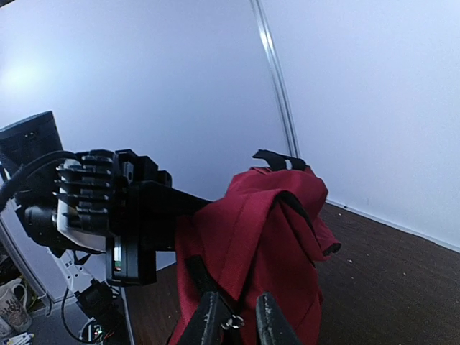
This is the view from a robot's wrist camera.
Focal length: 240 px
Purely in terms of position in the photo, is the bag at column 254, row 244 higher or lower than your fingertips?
higher

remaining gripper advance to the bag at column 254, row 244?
4.2 centimeters

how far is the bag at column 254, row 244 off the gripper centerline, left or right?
1.0 centimeters right

